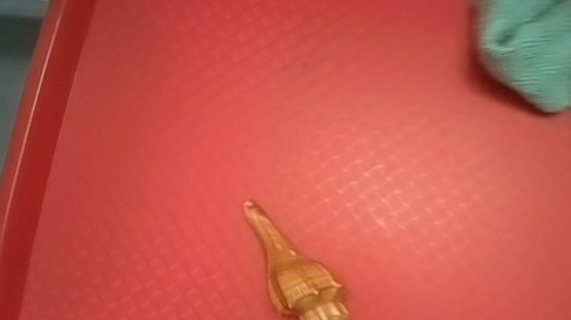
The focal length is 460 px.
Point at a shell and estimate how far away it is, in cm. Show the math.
Location: (303, 289)
Edges: (271, 300), (309, 258)
Size in pixels = √((309 − 271)² + (300 − 258)²) = 57 px
Real size ≈ 2.7 cm
Depth = focal length × real size / size in pixels = 460 × 2.7 / 57 = 21.8 cm
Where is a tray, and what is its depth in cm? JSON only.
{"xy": [233, 55], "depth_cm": 24.9}
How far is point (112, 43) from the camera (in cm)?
25.2
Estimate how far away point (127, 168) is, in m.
0.247
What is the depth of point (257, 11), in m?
0.250
